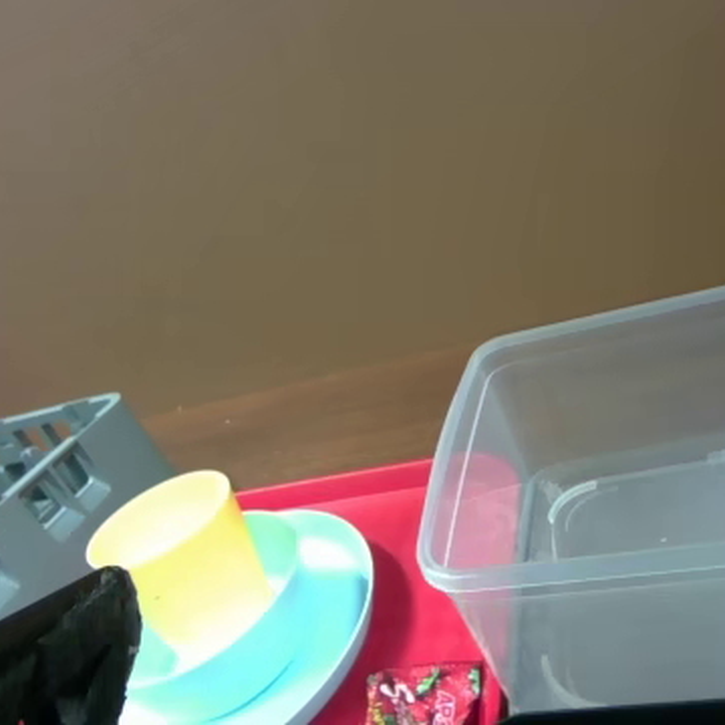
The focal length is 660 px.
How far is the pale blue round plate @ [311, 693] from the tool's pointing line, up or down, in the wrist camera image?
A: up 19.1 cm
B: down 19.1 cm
B: down 19.1 cm
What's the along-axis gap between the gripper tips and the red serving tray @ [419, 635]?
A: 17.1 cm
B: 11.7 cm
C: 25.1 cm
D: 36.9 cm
A: 17.1 cm
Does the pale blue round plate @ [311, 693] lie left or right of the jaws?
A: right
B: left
B: left
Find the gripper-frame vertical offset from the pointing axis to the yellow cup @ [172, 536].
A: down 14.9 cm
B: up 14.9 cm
A: down 14.9 cm
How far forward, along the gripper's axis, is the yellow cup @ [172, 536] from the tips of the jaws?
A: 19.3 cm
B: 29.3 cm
A: 19.3 cm
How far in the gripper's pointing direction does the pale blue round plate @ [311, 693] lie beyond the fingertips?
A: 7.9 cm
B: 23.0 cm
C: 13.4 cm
C: 13.4 cm
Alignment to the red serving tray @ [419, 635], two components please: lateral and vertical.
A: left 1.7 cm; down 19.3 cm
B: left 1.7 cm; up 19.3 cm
A: left 1.7 cm; down 19.3 cm
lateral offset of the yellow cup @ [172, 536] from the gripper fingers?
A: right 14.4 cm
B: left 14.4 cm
B: left 14.4 cm
